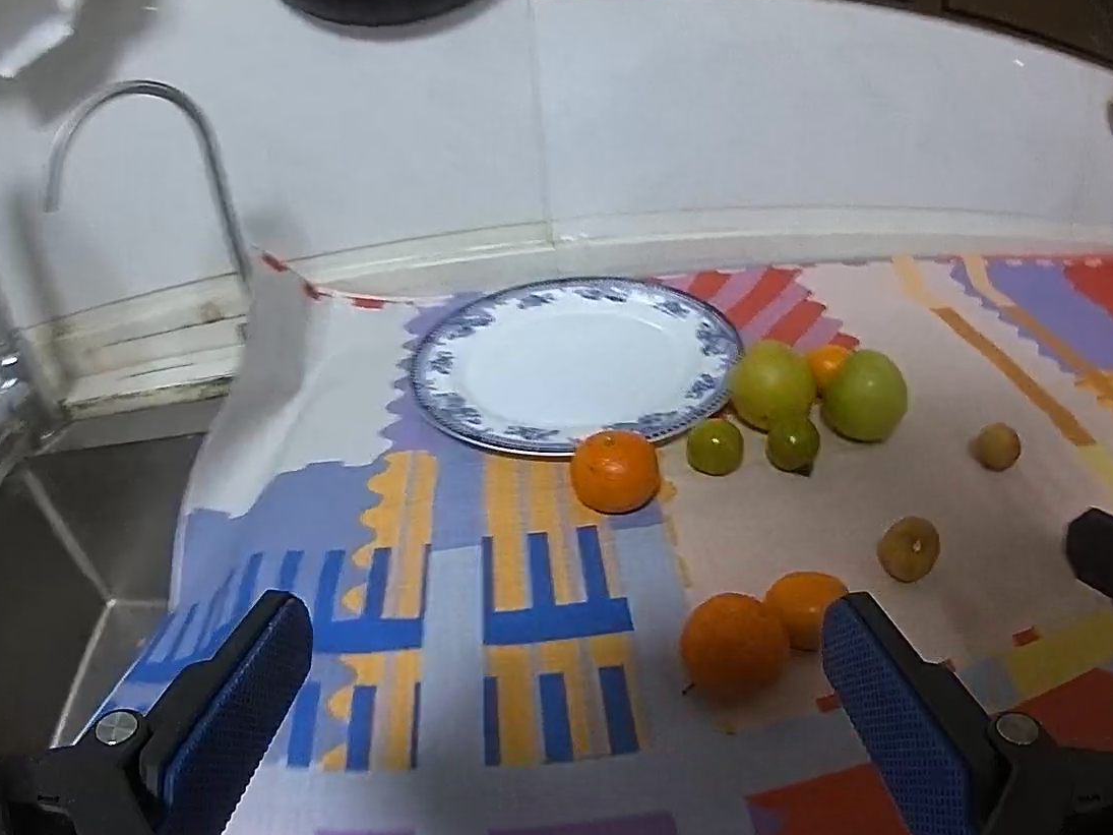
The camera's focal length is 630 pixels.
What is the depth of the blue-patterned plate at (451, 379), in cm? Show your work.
Physical size ≈ 21.3 cm
Opposite edges: (414, 391), (740, 341)
Size in the image = √((740 - 414)² + (391 - 341)²) = 330 px
Distance = focal length × physical size / size in the image = 630 × 21.3 / 330 = 40.7 cm
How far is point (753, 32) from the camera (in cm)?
40.2
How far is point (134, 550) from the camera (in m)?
0.340
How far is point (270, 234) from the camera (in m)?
0.463
